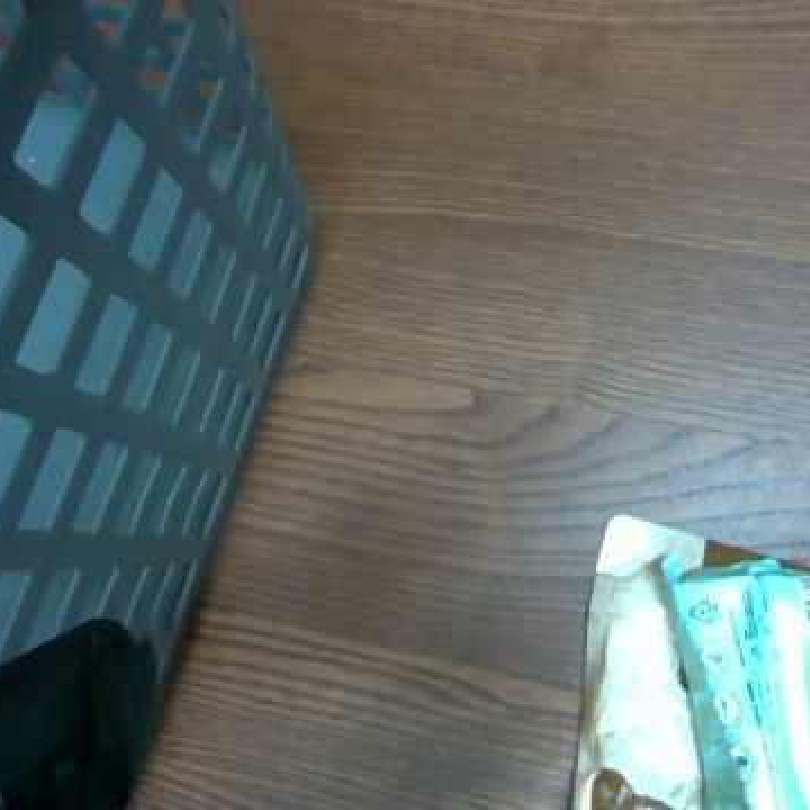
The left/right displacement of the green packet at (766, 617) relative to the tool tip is 4.2 inches to the right.
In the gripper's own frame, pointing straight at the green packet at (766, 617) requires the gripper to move down.
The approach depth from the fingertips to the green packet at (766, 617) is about 5.9 inches.
